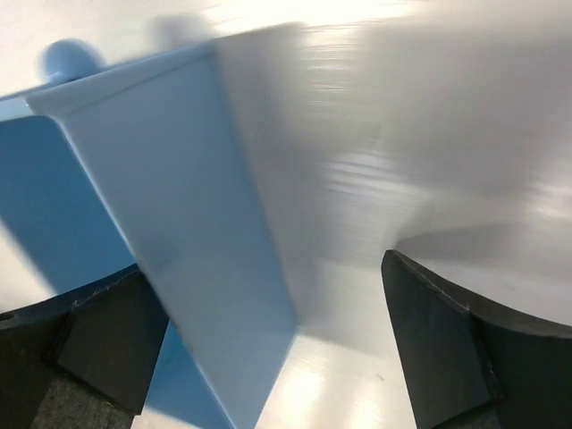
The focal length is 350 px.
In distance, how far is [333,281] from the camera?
176mm

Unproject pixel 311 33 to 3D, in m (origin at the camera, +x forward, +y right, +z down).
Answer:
(0.115, 0.006, -0.059)

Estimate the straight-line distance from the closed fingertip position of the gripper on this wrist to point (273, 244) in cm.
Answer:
3.0

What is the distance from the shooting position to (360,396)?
0.740 feet

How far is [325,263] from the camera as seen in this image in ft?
0.561

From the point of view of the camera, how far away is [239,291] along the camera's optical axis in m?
0.152

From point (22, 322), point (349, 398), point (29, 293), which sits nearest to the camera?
point (22, 322)

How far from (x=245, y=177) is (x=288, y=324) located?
0.300 ft

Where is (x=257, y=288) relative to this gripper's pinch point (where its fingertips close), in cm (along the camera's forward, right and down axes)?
(1.6, -1.1, 1.7)

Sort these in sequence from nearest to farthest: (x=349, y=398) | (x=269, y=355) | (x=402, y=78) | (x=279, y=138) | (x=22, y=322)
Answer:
(x=22, y=322) → (x=402, y=78) → (x=279, y=138) → (x=269, y=355) → (x=349, y=398)

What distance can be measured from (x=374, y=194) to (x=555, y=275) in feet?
0.234

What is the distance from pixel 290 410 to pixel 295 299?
5.45 inches

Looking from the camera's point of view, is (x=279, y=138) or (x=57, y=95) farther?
(x=279, y=138)

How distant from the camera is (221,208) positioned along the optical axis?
0.455ft

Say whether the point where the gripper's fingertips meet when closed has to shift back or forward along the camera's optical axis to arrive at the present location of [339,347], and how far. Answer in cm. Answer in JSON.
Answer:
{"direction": "forward", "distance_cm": 5.5}

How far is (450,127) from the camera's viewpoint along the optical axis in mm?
113

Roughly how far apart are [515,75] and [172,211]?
11.1 cm

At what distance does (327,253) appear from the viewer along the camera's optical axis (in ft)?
0.546

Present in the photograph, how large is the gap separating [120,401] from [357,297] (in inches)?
4.39

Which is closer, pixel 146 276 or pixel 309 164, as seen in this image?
pixel 146 276

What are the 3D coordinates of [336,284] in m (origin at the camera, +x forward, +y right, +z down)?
(0.176, 0.021, 0.036)

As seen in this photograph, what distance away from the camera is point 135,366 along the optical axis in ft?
0.358

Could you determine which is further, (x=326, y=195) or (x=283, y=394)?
(x=283, y=394)

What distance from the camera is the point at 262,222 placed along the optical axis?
16.8cm

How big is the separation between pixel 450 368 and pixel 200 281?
8.6 cm

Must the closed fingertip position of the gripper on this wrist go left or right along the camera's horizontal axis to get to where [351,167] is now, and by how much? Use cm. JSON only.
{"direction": "right", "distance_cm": 2.8}

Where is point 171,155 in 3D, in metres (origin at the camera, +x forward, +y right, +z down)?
(0.113, -0.040, -0.018)
